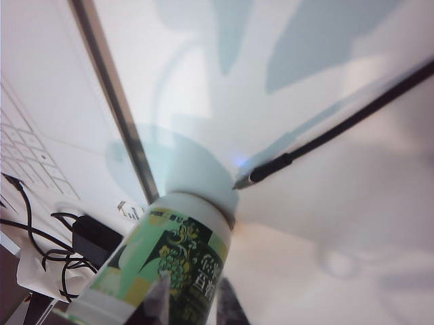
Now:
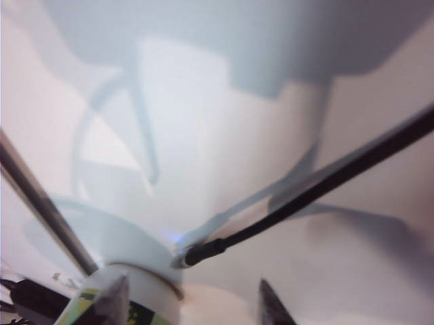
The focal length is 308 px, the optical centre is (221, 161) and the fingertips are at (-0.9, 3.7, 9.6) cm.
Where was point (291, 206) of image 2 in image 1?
[365, 110]
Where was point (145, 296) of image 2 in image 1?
[204, 217]
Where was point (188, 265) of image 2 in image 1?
[253, 182]
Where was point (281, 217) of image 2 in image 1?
[354, 121]
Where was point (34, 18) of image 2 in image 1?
out of view
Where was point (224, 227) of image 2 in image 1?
[289, 147]
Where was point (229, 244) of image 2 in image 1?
[298, 155]
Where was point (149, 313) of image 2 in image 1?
[208, 232]
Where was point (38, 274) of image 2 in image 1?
[104, 205]
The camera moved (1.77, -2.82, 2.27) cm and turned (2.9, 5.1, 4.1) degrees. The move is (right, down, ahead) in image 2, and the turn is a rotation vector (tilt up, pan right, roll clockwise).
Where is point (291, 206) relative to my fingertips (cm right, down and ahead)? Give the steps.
Same point in image 1: (365, 110)
Lens distortion: small
Corrected for the turn = (365, 110) rotated by (-2.9, -5.1, -4.1) degrees = (329, 119)
Parallax in y = 119 - 206 = -87 px
Pixels from centre = 119 - 161 = -42 px
Depth = (focal length · move down - pixels from centre · move ahead) / parallax = (308 · (-2.82) - (-42) · 2.27) / (-87) = (-868.56 - (-95.34)) / (-87) = -773.22 / (-87) = 8.9 cm
Right of the camera = (x - centre x) · depth / focal length = (291 - 221) · 8.9 / 308 = 2.0 cm
Down from the camera = (y - centre y) · depth / focal length = (206 - 161) · 8.9 / 308 = 1.3 cm
Offset = (right, down, depth) - fingertips = (2.0, 1.3, 8.9) - (-0.9, 3.7, 9.6) = (2.9, -2.4, -0.7) cm
Would the fingertips close on that exact spot? no
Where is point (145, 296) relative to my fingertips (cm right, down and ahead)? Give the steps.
Same point in image 1: (204, 217)
Lens distortion: small
Corrected for the turn = (204, 217) rotated by (-2.9, -5.1, -4.1) degrees = (181, 236)
Parallax in y = 236 - 296 = -60 px
Pixels from centre = 236 - 161 = 75 px
Depth = (focal length · move down - pixels from centre · move ahead) / parallax = (308 · (-2.82) - 75 · 2.27) / (-60) = (-868.56 - 170.25) / (-60) = -1038.81 / (-60) = 17.3 cm
Right of the camera = (x - centre x) · depth / focal length = (145 - 221) · 17.3 / 308 = -4.3 cm
Down from the camera = (y - centre y) · depth / focal length = (296 - 161) · 17.3 / 308 = 7.6 cm
Offset = (right, down, depth) - fingertips = (-4.3, 7.6, 17.3) - (-0.9, 3.7, 9.6) = (-3.4, 3.9, 7.7) cm
Would the fingertips close on that exact spot? no
